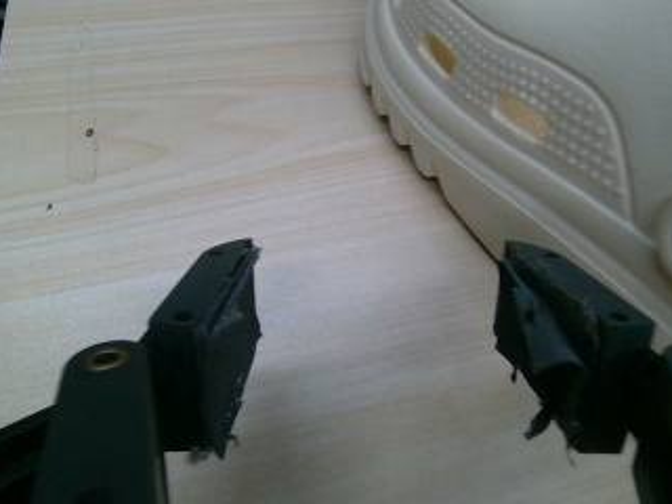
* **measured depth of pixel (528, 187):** 5.1 in
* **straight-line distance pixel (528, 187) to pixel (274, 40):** 4.9 in
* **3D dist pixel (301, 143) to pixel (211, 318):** 4.1 in
